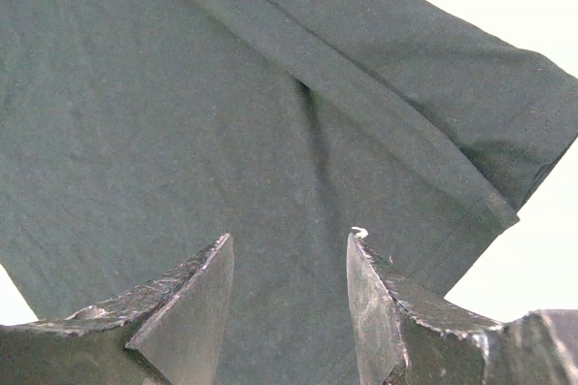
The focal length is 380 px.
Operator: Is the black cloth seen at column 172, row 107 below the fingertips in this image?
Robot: No.
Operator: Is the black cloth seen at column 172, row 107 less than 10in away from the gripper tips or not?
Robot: Yes.
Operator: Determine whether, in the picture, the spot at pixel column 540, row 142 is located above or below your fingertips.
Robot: Above.
